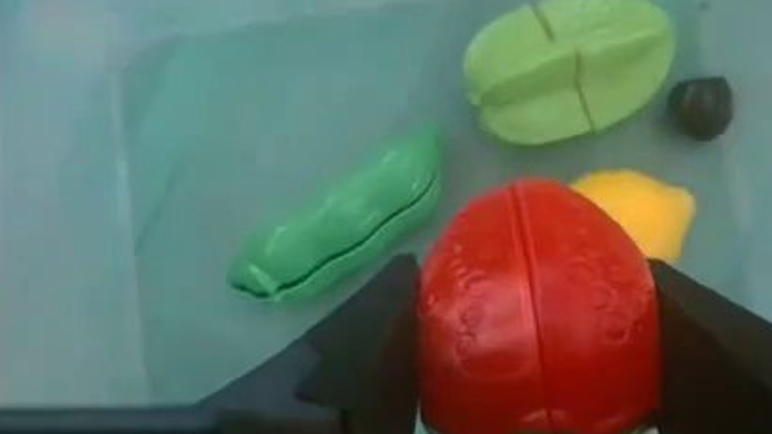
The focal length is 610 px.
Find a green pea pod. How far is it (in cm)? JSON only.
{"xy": [310, 251], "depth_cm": 20.2}
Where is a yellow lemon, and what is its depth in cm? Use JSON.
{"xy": [651, 209], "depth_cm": 19.5}
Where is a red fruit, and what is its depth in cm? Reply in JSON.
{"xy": [537, 309], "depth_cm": 8.1}
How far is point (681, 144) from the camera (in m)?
0.236
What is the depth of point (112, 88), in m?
0.236
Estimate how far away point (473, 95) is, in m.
0.210
